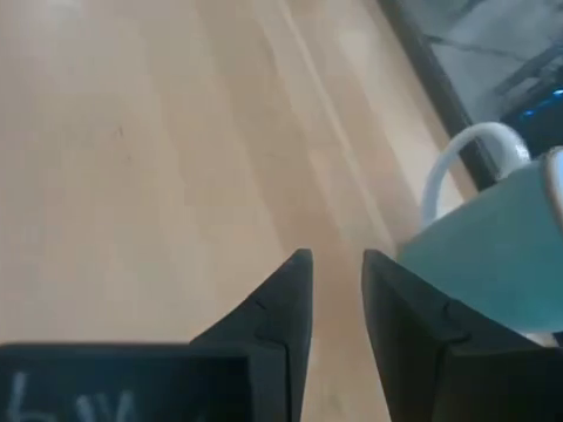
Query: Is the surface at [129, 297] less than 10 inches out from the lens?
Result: yes
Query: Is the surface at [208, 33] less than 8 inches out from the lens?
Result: no
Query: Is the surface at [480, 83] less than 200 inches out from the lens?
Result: yes
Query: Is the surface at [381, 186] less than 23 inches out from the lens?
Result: yes
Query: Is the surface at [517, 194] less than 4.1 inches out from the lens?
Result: no
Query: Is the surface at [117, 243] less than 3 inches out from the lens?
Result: no
